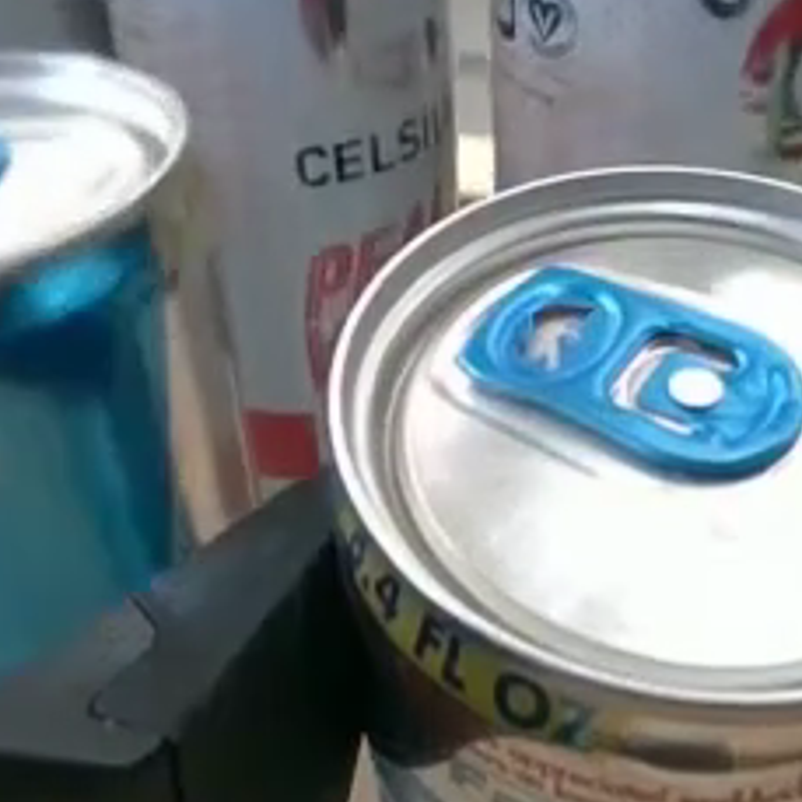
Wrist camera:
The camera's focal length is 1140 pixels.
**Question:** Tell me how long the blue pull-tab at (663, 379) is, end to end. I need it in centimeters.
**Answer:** 2.3

